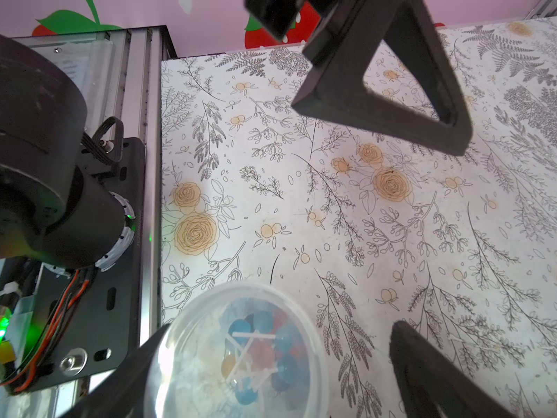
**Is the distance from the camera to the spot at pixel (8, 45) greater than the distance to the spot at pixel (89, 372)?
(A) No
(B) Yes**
(A) No

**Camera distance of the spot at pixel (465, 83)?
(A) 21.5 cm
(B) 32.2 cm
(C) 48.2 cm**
(B) 32.2 cm

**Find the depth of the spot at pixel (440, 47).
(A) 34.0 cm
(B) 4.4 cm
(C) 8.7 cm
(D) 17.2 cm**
(C) 8.7 cm

